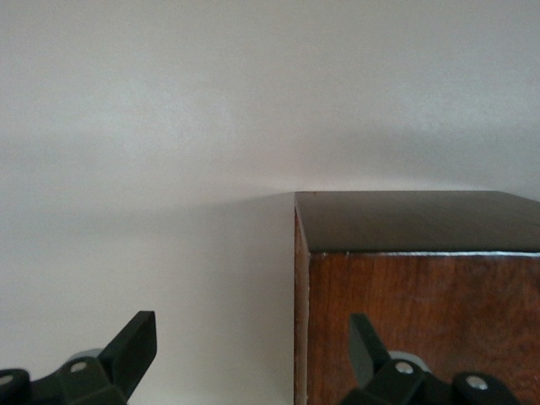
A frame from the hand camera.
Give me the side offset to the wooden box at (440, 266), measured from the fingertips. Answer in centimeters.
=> 12.1 to the right
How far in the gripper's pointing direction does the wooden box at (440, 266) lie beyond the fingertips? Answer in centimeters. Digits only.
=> 5.2
